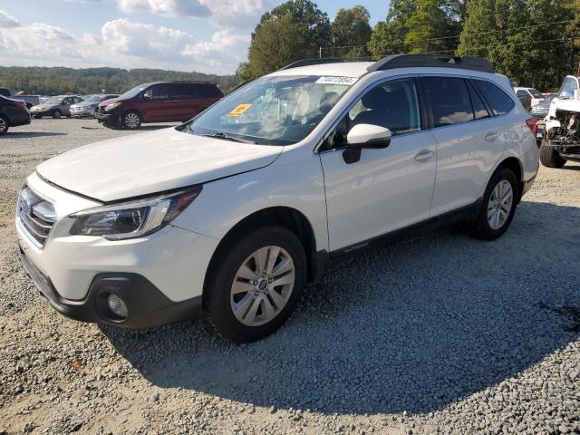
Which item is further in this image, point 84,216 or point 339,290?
point 339,290

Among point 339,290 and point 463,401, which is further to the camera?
point 339,290

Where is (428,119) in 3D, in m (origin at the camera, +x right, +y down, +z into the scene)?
(1.18, -0.84, 4.04)

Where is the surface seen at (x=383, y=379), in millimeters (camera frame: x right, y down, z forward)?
(548, 945, 2773)

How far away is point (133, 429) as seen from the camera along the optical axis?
2.40m

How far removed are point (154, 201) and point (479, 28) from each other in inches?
2101

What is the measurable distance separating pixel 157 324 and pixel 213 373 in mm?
469

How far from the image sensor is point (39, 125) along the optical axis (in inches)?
838

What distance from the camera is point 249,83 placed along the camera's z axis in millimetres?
4559

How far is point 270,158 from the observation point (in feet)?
9.92

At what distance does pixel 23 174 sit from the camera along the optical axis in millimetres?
8484

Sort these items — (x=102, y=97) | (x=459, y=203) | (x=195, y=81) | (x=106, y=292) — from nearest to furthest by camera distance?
(x=106, y=292) < (x=459, y=203) < (x=195, y=81) < (x=102, y=97)

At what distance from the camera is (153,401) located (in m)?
2.61

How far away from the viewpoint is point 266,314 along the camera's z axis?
3.12 m

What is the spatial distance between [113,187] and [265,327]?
1302mm

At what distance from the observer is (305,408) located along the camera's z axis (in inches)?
101

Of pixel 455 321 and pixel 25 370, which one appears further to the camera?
pixel 455 321

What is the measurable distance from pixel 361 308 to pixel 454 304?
737mm

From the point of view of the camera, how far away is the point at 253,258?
2.96 meters

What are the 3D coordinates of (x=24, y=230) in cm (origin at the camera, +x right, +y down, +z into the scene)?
(-169, 8, 302)

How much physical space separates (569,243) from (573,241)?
0.09m

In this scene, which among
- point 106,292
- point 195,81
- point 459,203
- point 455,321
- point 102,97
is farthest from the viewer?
point 102,97

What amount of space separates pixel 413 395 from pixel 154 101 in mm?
17503
